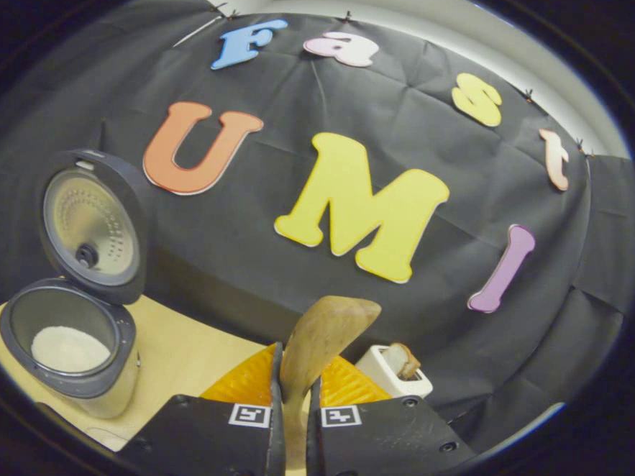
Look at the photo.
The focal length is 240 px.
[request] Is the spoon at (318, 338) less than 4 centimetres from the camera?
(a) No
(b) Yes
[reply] (a)
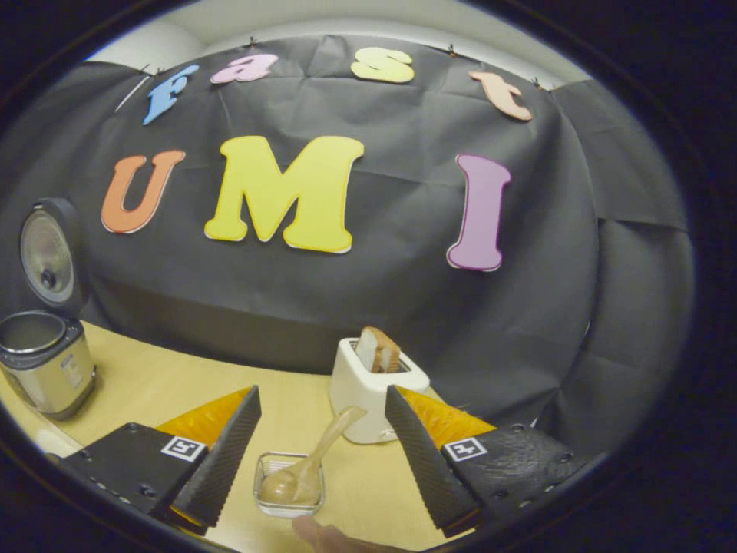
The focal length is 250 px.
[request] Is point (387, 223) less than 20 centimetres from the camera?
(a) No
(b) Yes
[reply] (a)
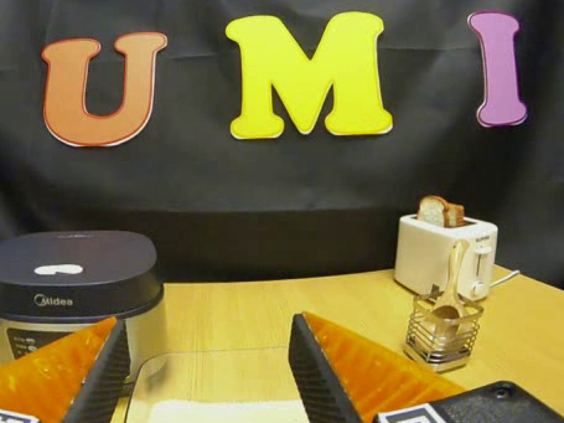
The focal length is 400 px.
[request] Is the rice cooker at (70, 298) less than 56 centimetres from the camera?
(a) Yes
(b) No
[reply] (a)
